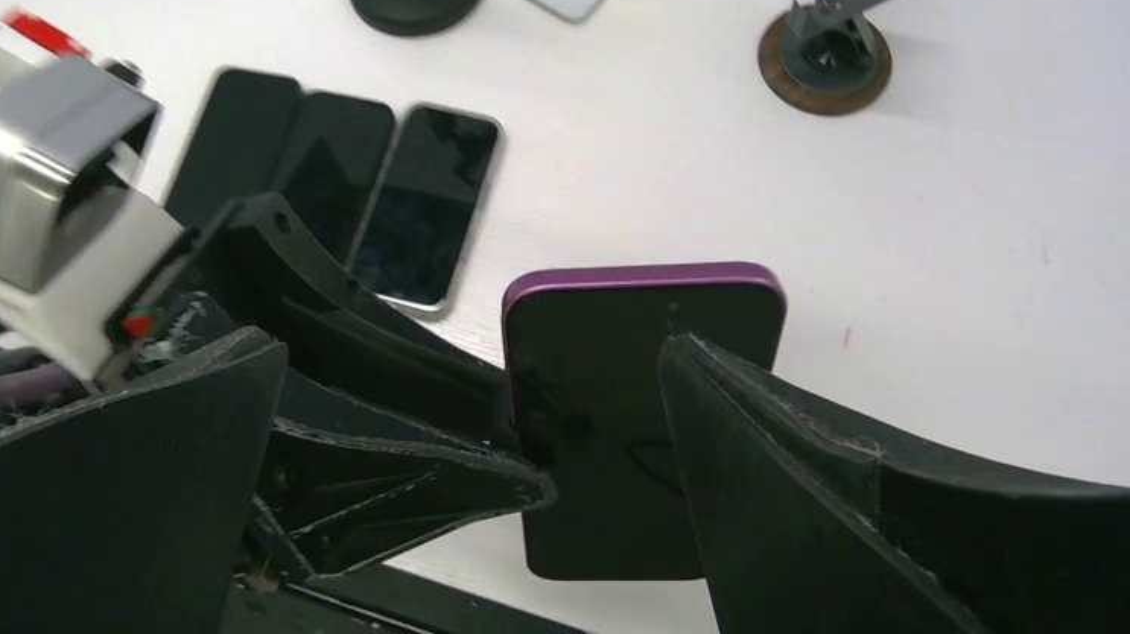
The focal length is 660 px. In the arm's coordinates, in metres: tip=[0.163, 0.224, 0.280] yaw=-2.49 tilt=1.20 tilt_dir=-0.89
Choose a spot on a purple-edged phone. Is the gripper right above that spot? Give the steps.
Purple-edged phone: pixel (590, 318)
Going straight down, the gripper lands at: (487, 388)
Offset right in the picture ≈ 0.029 m
Offset up in the picture ≈ 0.009 m
Picture right, in the arm's axes = (cos(yaw), sin(yaw)) = (cos(-2.49), sin(-2.49)) = (-0.795, -0.606)
Picture up, in the arm's axes = (-sin(yaw), cos(yaw)) = (0.606, -0.795)
Move = offset right * picture right + offset up * picture up = 0.029 * (-0.795, -0.606) + 0.009 * (0.606, -0.795) = (-0.018, -0.025) m
New position = tip + move = (0.163, 0.224) + (-0.018, -0.025) = (0.145, 0.199) m
Distance to move = sqrt((-0.018)^2 + (-0.025)^2) = 0.031 m
Lined up (within 0.02 m)? 0.031 >= 0.02, so no
